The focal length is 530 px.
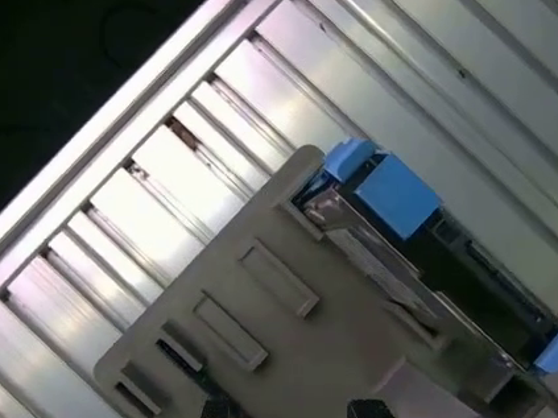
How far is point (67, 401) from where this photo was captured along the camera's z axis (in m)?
0.335

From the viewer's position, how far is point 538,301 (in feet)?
1.162

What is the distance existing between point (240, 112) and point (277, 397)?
189 millimetres

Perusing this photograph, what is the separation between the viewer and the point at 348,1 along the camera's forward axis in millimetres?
361

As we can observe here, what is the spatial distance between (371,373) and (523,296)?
0.160 m

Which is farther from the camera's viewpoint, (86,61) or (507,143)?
(86,61)

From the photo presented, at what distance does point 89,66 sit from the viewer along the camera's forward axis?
116.8 centimetres

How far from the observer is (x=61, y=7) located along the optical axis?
1.167 m

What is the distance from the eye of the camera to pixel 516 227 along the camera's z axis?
0.356m

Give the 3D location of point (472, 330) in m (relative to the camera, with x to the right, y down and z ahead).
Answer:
(0.074, 0.046, 0.201)

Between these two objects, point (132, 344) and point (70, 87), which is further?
point (70, 87)

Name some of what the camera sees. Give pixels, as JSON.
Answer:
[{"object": "disk", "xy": [367, 245]}]

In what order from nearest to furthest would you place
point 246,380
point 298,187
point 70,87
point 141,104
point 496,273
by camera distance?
1. point 496,273
2. point 298,187
3. point 246,380
4. point 141,104
5. point 70,87

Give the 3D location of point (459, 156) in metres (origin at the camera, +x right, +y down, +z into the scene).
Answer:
(0.122, -0.035, 0.359)

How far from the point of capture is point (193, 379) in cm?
30.6

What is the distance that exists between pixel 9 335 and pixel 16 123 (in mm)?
962

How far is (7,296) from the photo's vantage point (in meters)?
0.339

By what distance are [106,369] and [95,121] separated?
16.3 centimetres
